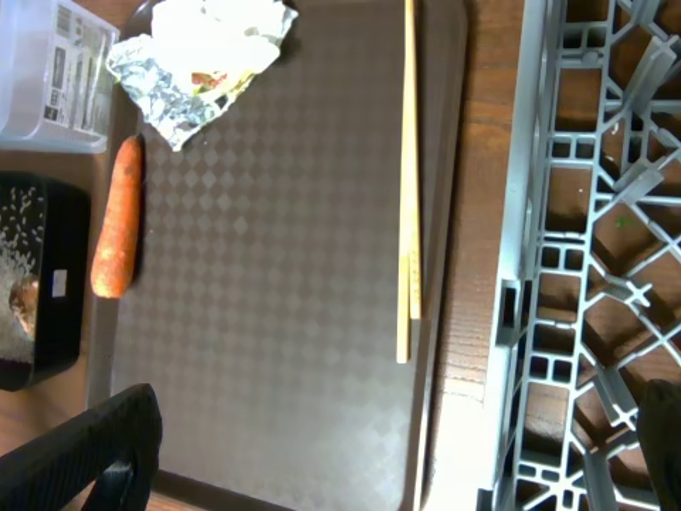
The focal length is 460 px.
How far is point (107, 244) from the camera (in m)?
0.369
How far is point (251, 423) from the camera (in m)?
0.355
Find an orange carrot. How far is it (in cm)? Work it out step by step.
Location: (117, 246)
Edge pixels: (107, 297), (134, 136)
Size in pixels = √((134 - 107)² + (297 - 136)²) = 163 px
Physical size ≈ 13.6 cm
Depth = focal length × physical size / size in pixels = 460 × 13.6 / 163 = 38.4 cm
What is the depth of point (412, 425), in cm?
31.6
